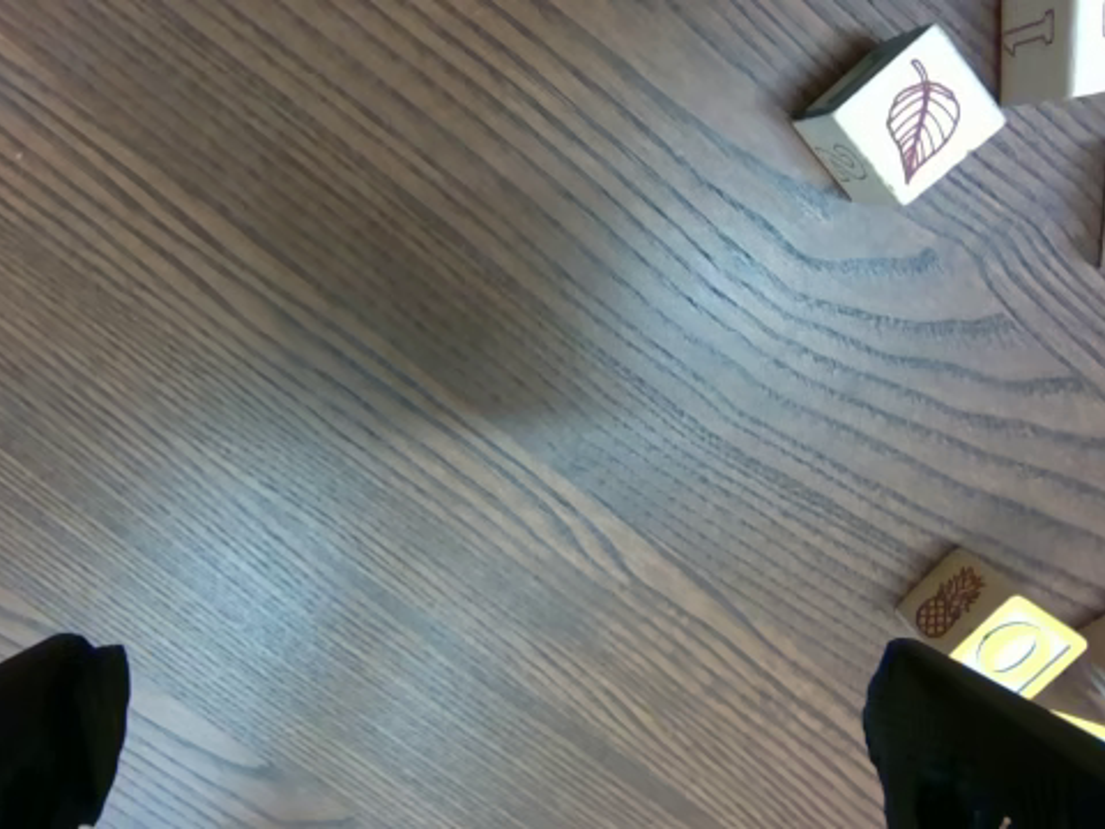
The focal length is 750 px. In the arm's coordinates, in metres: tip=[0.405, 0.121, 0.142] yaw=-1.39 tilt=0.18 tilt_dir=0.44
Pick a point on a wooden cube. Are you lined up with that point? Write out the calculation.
Wooden cube: at (892, 127)
Where the gripper would land: (487, 396)
Gap right in the picture ≈ 0.097 m
Gap up in the picture ≈ 0.078 m
Picture right, in the arm's axes = (cos(yaw), sin(yaw)) = (cos(-1.39), sin(-1.39)) = (0.180, -0.984)
Picture up, in the arm's axes = (-sin(yaw), cos(yaw)) = (0.984, 0.180)
Move = gap right × picture right + gap up × picture up = 0.097 × (0.180, -0.984) + 0.078 × (0.984, 0.180) = (0.094, -0.081) m
Target = tip + move = (0.405, 0.121) + (0.094, -0.081) = (0.499, 0.040) m
Length of the move = √(0.094² + (-0.081)²) = 0.124 m
Lined up (within 0.02 m)? 0.124 ≥ 0.02, so no
